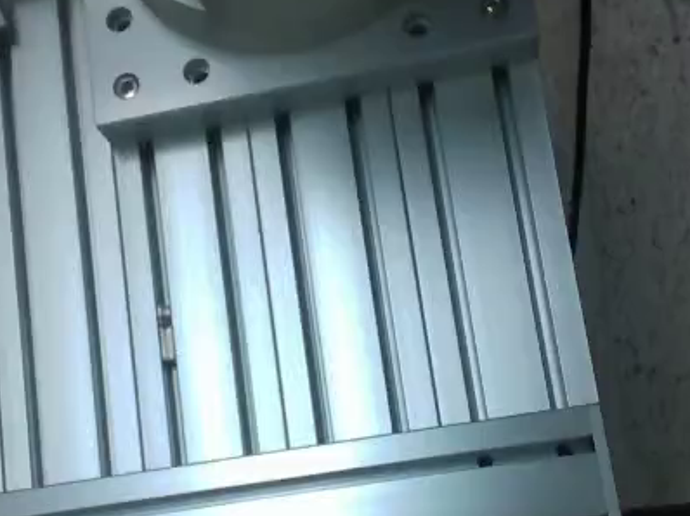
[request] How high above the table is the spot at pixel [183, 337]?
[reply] Its height is 0.000 meters.
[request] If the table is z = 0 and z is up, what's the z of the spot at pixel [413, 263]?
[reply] It's 0.000 meters up.
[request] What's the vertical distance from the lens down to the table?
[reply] It's 0.416 meters up.
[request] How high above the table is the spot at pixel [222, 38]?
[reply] It's 0.029 meters up.
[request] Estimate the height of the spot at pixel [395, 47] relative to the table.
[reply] Its height is 0.019 meters.
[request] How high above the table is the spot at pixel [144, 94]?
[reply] Its height is 0.023 meters.
